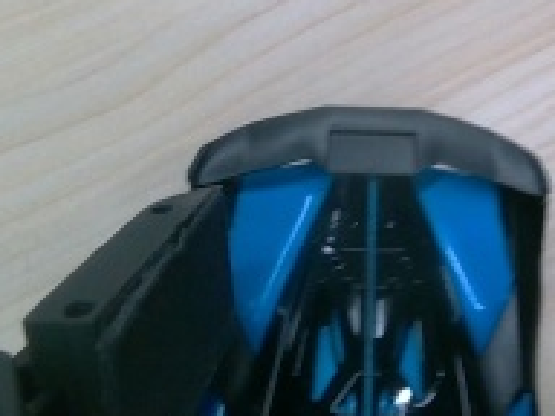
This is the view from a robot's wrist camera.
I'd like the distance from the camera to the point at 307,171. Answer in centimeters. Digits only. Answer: 10.4
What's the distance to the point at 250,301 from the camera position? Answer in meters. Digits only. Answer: 0.102
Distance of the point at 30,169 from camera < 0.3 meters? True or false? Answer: true
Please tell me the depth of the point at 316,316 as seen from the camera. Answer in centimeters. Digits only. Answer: 10.0
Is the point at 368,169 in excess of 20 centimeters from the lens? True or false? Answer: false
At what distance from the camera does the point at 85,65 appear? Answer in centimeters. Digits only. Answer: 17.3
